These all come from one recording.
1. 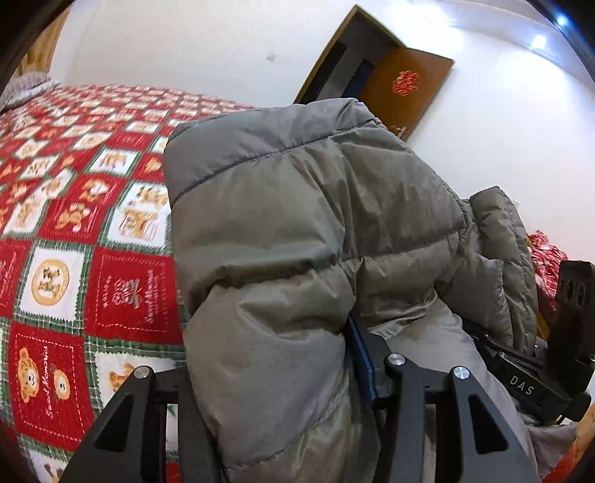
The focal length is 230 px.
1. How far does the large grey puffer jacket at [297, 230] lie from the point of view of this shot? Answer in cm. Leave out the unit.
9
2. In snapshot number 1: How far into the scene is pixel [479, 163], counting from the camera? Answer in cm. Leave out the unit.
128
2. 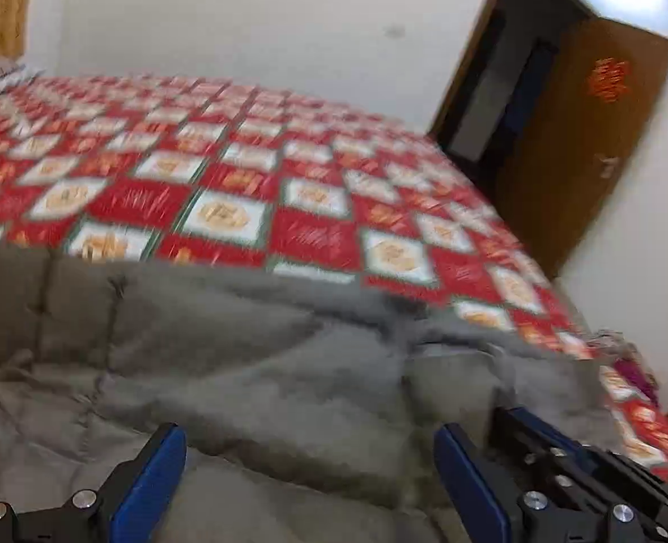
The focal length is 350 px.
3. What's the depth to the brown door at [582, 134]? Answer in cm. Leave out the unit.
160
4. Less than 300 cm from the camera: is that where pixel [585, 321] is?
Yes.
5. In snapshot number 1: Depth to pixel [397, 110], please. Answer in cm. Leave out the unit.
183
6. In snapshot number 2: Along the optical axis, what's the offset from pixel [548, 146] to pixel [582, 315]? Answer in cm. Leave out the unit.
-28
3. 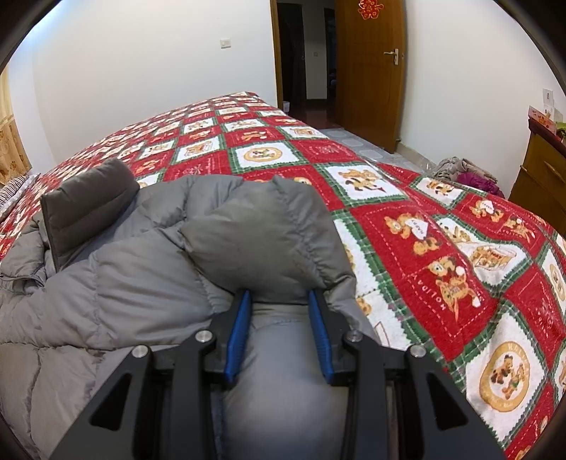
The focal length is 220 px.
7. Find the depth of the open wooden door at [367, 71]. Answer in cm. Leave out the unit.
140
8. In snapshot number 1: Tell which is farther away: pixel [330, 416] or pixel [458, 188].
pixel [458, 188]
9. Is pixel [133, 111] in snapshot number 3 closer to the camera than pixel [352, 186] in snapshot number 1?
No.
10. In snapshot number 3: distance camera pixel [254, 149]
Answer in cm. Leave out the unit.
30
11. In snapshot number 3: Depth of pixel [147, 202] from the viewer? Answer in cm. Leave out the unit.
17
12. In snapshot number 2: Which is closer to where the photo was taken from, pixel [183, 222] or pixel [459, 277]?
pixel [183, 222]
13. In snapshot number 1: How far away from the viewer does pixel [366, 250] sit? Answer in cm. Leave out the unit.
11
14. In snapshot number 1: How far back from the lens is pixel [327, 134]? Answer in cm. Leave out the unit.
11
